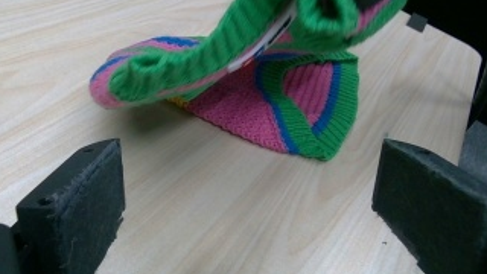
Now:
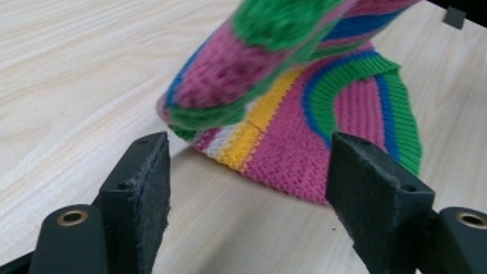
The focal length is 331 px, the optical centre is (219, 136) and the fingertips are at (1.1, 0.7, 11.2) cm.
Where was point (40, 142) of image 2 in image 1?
[46, 93]
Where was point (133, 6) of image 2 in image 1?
out of view
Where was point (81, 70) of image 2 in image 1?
[82, 41]
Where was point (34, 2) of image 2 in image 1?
out of view
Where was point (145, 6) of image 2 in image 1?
out of view
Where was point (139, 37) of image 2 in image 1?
[133, 19]
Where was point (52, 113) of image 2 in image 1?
[56, 73]
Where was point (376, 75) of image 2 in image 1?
[333, 62]
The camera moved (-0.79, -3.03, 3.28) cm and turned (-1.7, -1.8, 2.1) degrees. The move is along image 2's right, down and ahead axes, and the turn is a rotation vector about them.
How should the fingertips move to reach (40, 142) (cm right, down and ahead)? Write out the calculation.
In image 1: (46, 93)
Lens distortion: small
Corrected for the turn = (46, 93) rotated by (1.7, 1.8, -2.1) degrees = (57, 90)
Disparity in y = 90 - 142 = -52 px
Pixels from centre = 90 - 136 = -46 px
Depth = (focal length * move down - pixels from centre * move ahead) / disparity = (331 * (-3.03) - (-46) * 3.28) / (-52) = (-1002.93 - (-150.88)) / (-52) = -852.05 / (-52) = 16.4 cm
Right of the camera = (x - centre x) * depth / focal length = (40 - 219) * 16.4 / 331 = -8.9 cm
Down from the camera = (y - centre y) * depth / focal length = (142 - 136) * 16.4 / 331 = 0.3 cm
Offset = (right, down, depth) - fingertips = (-8.9, 0.3, 16.4) - (1.1, 0.7, 11.2) = (-10.0, -0.4, 5.2) cm
Between the fingers? no
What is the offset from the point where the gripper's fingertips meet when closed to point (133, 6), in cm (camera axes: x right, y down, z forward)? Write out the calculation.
In image 1: out of view, so can't triangulate
Estimated depth ≈ 25.6 cm
Right of the camera = (x - centre x) * depth / focal length = (133 - 219) * 25.6 / 331 = -6.7 cm
Down from the camera = (y - centre y) * depth / focal length = (6 - 136) * 25.6 / 331 = -10.1 cm
Offset = (right, down, depth) - fingertips = (-6.7, -10.1, 25.6) - (1.1, 0.7, 11.2) = (-7.8, -10.8, 14.4) cm
Between the fingers? no
